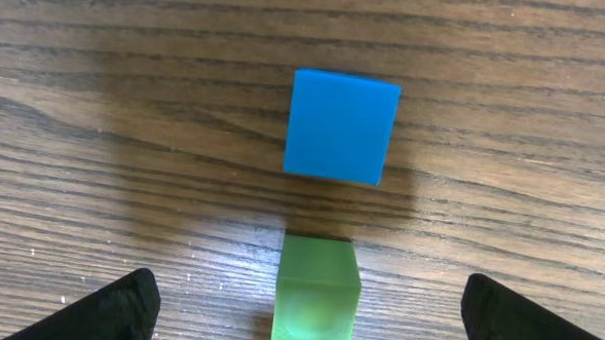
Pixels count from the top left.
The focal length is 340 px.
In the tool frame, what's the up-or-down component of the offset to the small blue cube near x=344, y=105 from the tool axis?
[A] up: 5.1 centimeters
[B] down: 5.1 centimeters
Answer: A
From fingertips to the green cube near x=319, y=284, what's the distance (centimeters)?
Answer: 0.5 centimeters
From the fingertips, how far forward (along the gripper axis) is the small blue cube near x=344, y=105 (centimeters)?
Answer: 1.3 centimeters
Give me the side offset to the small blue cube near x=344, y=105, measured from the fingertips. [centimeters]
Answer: Right: 0.9 centimeters
